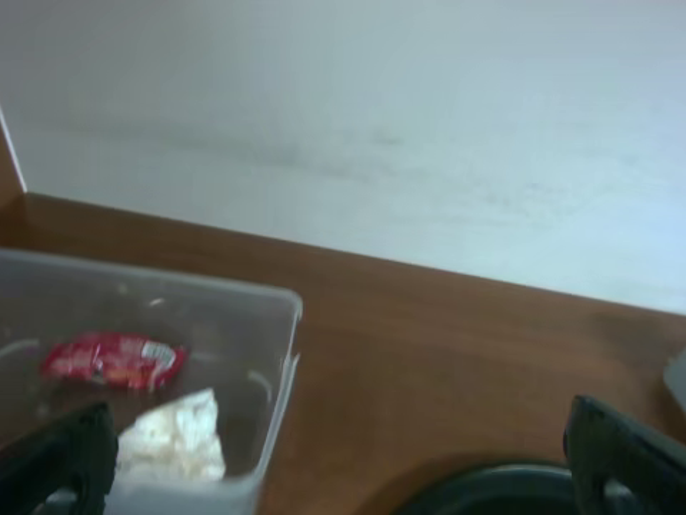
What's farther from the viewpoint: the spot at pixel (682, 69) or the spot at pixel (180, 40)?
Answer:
I'd go with the spot at pixel (180, 40).
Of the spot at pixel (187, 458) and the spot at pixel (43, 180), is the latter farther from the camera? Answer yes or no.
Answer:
yes
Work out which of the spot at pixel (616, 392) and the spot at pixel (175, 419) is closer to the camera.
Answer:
The spot at pixel (175, 419), I think.
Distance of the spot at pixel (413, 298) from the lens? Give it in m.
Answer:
Roughly 0.593 m from the viewpoint.
